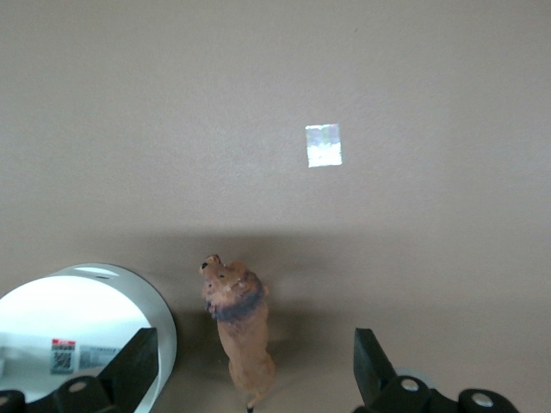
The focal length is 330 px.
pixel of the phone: not visible
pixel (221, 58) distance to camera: 239 mm
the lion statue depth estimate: 187 mm
